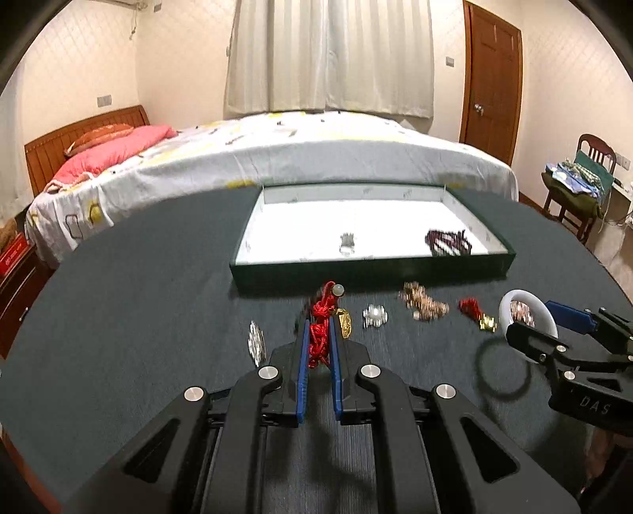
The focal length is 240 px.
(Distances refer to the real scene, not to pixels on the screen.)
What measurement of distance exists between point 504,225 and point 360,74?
5.650 feet

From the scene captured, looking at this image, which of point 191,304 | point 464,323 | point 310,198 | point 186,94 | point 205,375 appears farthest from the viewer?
point 186,94

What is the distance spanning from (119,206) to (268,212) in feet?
1.863

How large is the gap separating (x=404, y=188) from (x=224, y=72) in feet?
6.397

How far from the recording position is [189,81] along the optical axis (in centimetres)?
136.2

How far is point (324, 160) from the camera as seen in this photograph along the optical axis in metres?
0.545

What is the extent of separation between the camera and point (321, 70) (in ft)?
4.541

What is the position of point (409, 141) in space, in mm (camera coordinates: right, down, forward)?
(239, -331, 559)

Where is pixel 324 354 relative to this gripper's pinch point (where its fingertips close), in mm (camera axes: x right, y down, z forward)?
(2, 10, -15)

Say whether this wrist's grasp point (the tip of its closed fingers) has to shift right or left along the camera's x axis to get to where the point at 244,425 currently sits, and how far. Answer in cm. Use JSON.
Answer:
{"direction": "left", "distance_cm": 1.9}

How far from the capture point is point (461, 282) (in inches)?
9.56

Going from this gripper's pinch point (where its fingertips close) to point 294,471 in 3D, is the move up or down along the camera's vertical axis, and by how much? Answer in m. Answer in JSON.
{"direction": "down", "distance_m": 0.095}

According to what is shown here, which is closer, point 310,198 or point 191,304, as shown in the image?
point 191,304

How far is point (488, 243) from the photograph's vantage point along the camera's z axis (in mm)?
286

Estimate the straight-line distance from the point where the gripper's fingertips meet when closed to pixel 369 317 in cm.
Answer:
8.8

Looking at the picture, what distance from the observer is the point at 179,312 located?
0.706ft

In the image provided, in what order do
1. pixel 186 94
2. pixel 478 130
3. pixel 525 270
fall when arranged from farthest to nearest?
1. pixel 478 130
2. pixel 186 94
3. pixel 525 270

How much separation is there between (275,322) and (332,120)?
3.687 ft

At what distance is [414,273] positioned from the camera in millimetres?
234

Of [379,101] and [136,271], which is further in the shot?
[379,101]

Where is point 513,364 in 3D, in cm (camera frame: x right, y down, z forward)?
(17.6, 9.1, 15.4)

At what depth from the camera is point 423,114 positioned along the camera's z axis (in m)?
1.618

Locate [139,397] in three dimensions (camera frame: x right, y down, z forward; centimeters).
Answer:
(-15.1, 11.1, 13.7)

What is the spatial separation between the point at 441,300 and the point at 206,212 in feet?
1.354

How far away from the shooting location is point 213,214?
401 mm

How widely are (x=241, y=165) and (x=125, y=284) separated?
1.338 feet

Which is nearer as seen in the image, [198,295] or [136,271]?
[198,295]
